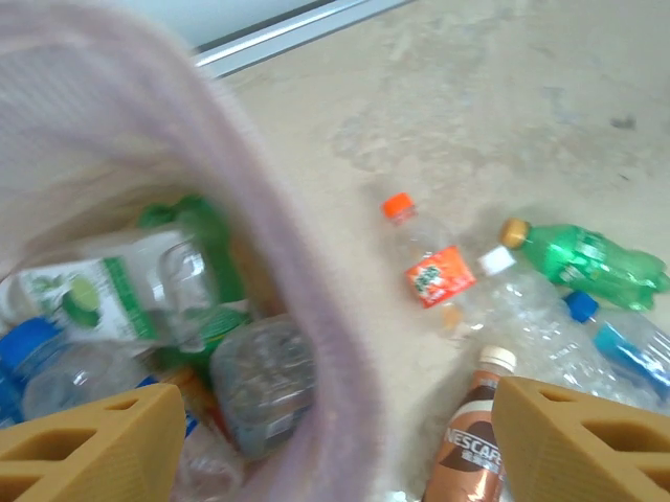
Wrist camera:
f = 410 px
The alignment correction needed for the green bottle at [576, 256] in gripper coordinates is 9.2 inches right and 4.2 inches down.
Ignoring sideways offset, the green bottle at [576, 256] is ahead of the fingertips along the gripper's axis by 11.0 inches.
